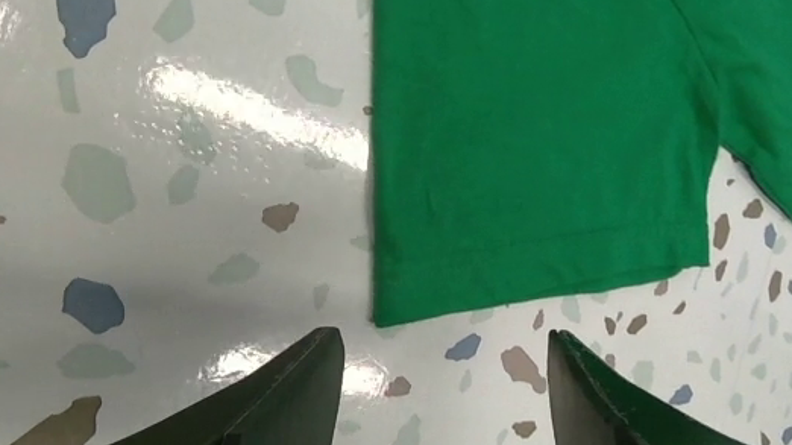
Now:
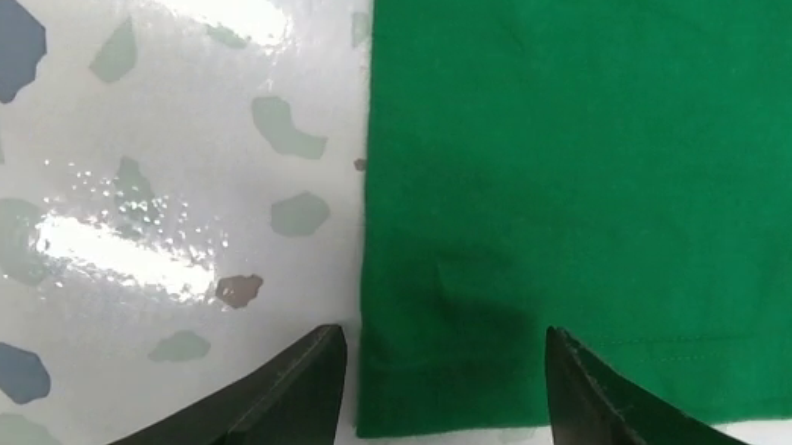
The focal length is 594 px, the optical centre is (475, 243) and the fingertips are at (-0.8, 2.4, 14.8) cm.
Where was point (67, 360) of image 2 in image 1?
[138, 289]
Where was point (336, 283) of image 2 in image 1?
[353, 206]
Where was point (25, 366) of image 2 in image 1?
[100, 298]
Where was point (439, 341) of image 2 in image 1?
[430, 245]
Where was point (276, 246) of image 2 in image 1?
[308, 178]
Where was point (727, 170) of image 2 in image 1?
[601, 112]
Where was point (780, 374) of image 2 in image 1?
[637, 253]
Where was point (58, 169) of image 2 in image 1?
[128, 117]
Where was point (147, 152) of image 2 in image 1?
[204, 102]
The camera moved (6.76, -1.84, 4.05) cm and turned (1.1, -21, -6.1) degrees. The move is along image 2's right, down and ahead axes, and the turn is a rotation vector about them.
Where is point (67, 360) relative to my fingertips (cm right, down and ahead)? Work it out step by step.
Match in image 1: (138, 289)
Lens distortion: small
Without the rotation = (138, 289) rotated by (-1.1, 21, 6.1) degrees = (382, 273)
Parallax in x = 382 - 67 = 315 px
Pixels from centre = 382 - 475 = -93 px
Depth = (focal length × move right - pixels from centre × move ahead) / parallax = (594 × 6.76 - (-93) × 4.05) / 315 = (4015.44 - (-376.65)) / 315 = 4392.09 / 315 = 13.9 cm
Right of the camera ≈ -9.7 cm
Down from the camera ≈ 2.8 cm
Offset = (right, down, depth) - fingertips = (-9.7, 2.8, 13.9) - (-0.8, 2.4, 14.8) = (-8.9, 0.4, -0.9) cm
Would closing now pinch that exact spot? no
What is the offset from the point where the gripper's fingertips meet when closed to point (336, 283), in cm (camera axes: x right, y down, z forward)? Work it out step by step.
Match in image 1: (353, 206)
Lens distortion: small
Without the rotation = (353, 206) rotated by (-1.1, 21, 6.1) degrees = (577, 217)
Parallax in x = 577 - 336 = 241 px
Pixels from centre = 577 - 475 = 102 px
Depth = (focal length × move right - pixels from centre × move ahead) / parallax = (594 × 6.76 - 102 × 4.05) / 241 = (4015.44 - 413.1) / 241 = 3602.34 / 241 = 14.9 cm
Right of the camera = (x - centre x) × depth / focal length = (336 - 475) × 14.9 / 594 = -3.5 cm
Down from the camera = (y - centre y) × depth / focal length = (283 - 243) × 14.9 / 594 = 1.0 cm
Offset = (right, down, depth) - fingertips = (-3.5, 1.0, 14.9) - (-0.8, 2.4, 14.8) = (-2.7, -1.4, 0.1) cm
Would closing now pinch that exact spot? maybe
